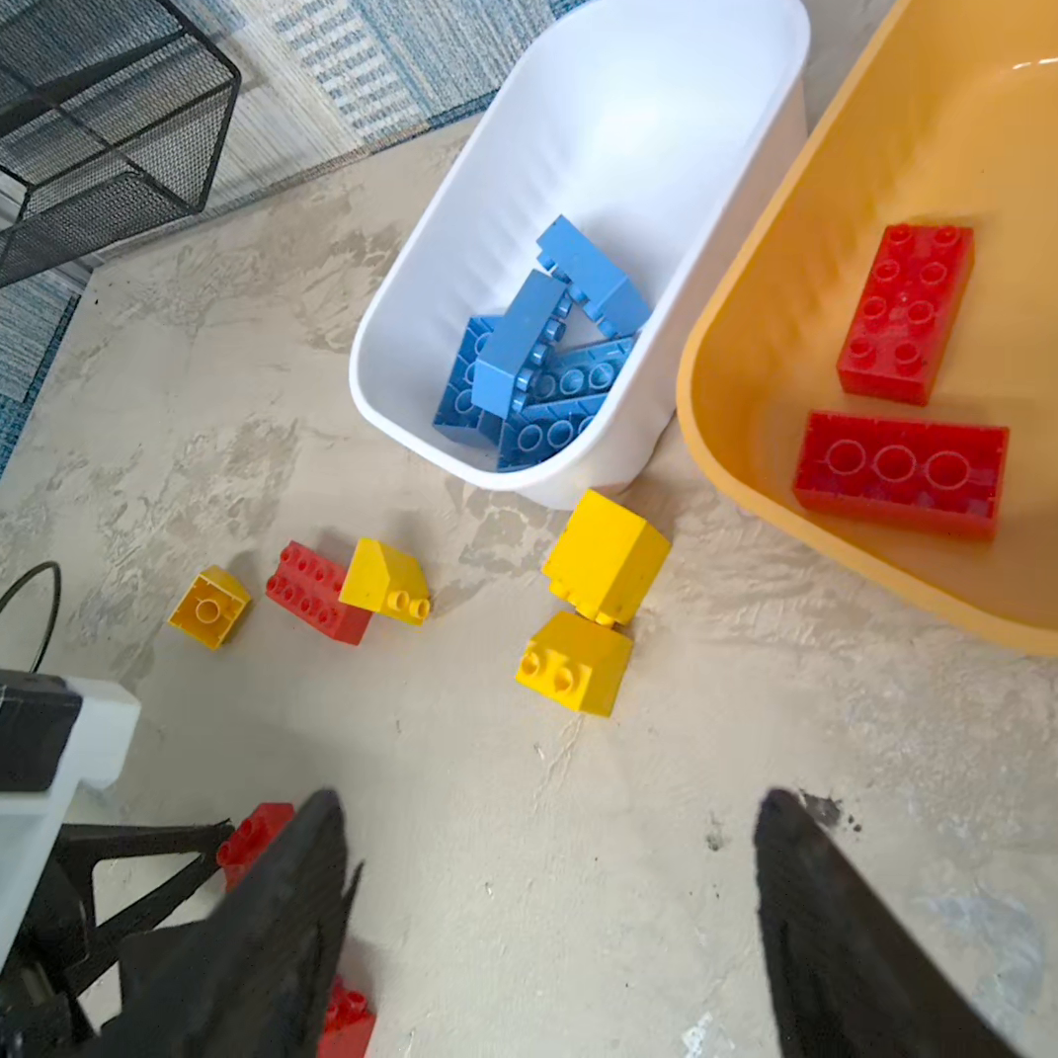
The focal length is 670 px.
The longest side of the red lego at (x=887, y=360) is approximately 65 millimetres.
Straight-line distance, the red lego at (x=887, y=360) to the blue brick at (x=531, y=327): 149 millimetres.
Comparing the red lego at (x=887, y=360) and the blue brick at (x=531, y=327), the more distant object is the blue brick.
